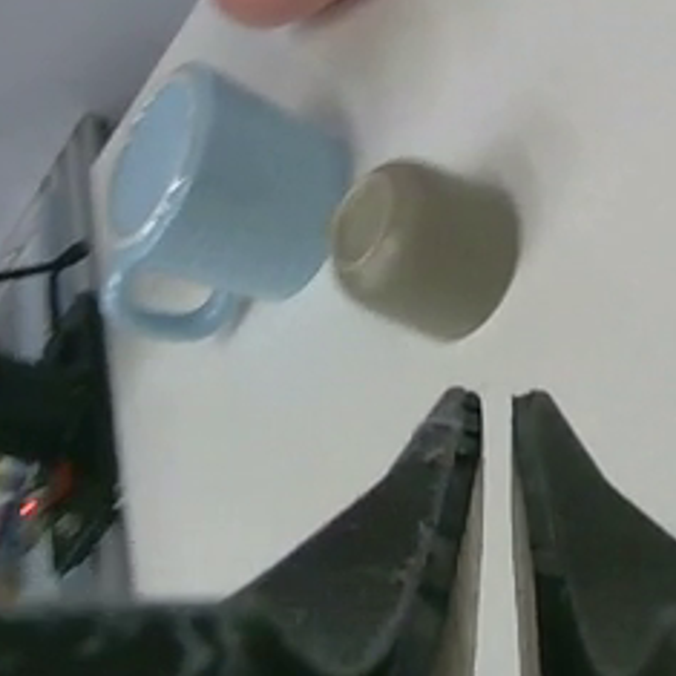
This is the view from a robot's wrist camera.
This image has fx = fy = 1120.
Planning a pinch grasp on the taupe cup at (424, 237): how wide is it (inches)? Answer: 3 in
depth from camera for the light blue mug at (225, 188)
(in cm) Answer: 50 cm
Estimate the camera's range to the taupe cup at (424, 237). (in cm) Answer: 41 cm
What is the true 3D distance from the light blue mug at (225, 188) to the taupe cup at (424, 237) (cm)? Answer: 13 cm
